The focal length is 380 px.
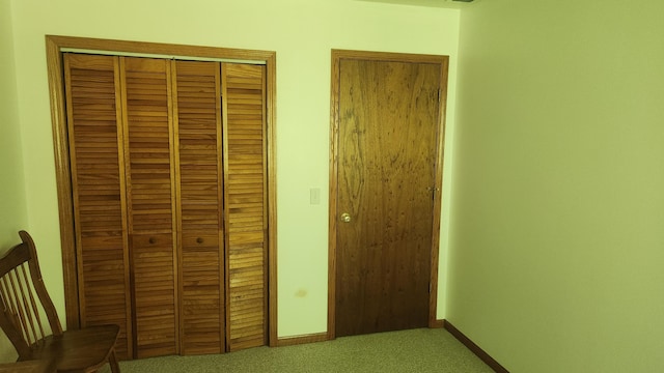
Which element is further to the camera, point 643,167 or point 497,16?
point 497,16

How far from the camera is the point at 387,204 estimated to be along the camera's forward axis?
2777mm

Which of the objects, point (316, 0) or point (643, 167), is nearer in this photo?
point (643, 167)

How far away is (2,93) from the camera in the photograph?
1.98 m

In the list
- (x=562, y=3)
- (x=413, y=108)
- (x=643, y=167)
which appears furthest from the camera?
(x=413, y=108)

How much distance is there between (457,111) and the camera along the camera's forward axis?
2795mm

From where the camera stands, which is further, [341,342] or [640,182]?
[341,342]

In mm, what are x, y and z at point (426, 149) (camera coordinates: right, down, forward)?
(704, -273, 2801)

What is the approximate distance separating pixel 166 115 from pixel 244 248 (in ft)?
3.23

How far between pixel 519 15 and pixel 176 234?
2469 mm

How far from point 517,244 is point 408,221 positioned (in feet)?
2.62

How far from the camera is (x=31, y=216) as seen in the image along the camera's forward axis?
2.24 meters

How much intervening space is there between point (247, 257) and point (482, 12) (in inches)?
89.3

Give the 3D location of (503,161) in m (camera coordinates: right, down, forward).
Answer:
(1.06, -0.16, 2.33)

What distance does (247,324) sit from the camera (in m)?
2.61

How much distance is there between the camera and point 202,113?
7.81ft

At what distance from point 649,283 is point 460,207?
133 centimetres

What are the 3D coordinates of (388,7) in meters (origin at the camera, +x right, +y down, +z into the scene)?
(0.39, -1.24, 2.61)

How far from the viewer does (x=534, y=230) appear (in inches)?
82.4

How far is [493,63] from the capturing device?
240 cm

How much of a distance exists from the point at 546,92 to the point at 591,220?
70cm

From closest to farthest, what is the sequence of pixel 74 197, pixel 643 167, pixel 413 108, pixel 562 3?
pixel 643 167
pixel 562 3
pixel 74 197
pixel 413 108

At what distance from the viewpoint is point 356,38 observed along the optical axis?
2.59 m
